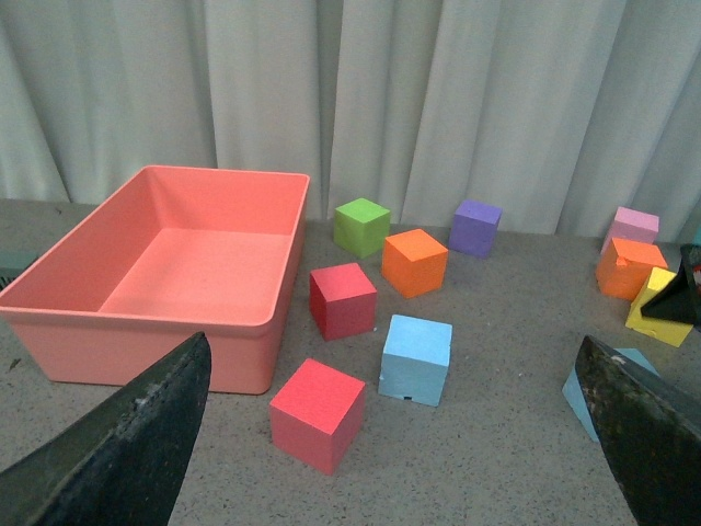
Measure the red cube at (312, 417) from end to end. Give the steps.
True size: about 8.0 cm
Edge pixels: (293, 455), (338, 371)
Size in pixels = sqrt((338 - 293)^2 + (455 - 371)^2) = 95 px
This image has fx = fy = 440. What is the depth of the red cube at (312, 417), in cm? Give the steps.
Depth = focal length * true size / size in pixels = 440 * 8.0 / 95 = 37.1 cm
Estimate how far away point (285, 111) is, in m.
0.662
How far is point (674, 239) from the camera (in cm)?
74.6
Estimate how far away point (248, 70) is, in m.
0.634
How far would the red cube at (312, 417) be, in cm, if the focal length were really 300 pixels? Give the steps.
Depth = focal length * true size / size in pixels = 300 * 8.0 / 95 = 25.3 cm
